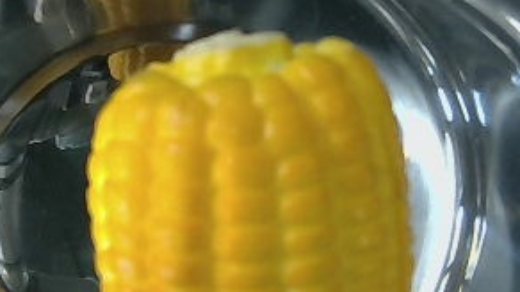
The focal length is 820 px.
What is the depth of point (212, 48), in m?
0.120
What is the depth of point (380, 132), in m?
0.119
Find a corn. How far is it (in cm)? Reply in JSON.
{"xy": [250, 216], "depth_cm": 11.1}
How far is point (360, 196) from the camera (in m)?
0.115
